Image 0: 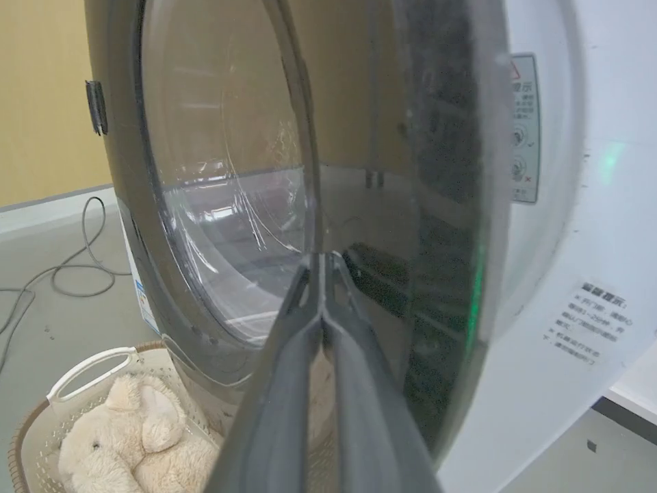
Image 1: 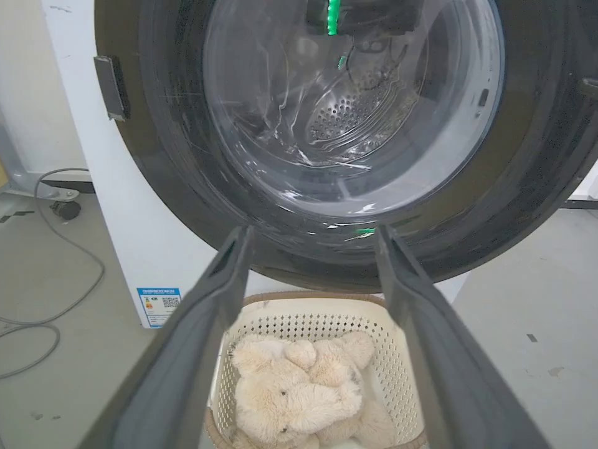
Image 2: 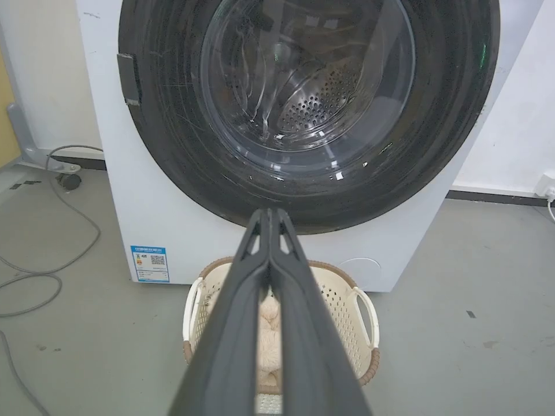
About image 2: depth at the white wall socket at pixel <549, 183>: 1145 millimeters
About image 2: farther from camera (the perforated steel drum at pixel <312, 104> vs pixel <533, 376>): pixel <533, 376>
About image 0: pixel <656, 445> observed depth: 660 millimeters
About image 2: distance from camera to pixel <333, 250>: 603 millimeters
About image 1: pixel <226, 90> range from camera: 380 millimeters
